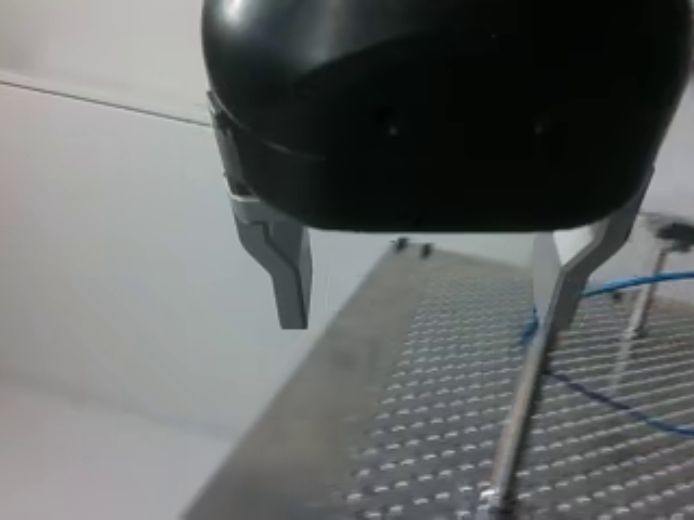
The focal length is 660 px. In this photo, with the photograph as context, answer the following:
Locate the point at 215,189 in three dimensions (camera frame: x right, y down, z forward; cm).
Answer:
(-25.8, -13.9, 131.8)

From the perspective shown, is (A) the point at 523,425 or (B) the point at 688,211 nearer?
(A) the point at 523,425

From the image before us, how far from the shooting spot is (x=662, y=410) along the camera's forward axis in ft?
1.475

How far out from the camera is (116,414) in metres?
1.498

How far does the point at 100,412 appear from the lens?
149.3cm

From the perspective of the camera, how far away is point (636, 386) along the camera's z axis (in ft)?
1.578

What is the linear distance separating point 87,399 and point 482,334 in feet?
4.123

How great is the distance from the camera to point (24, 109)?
136.2 centimetres

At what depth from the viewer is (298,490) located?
11.92 inches

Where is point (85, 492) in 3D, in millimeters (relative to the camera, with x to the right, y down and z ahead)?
(-485, 434, 1239)

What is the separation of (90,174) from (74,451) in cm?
56.3

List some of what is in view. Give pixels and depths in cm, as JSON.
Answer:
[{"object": "upright post", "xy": [515, 432], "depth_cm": 30.3}]

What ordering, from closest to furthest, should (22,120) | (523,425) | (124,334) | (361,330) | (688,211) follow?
(523,425)
(361,330)
(688,211)
(22,120)
(124,334)

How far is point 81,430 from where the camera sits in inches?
56.08

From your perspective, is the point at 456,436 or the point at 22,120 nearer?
the point at 456,436

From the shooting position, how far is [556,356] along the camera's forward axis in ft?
1.680

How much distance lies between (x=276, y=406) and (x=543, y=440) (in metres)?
0.158

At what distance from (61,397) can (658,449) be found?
4.662 feet
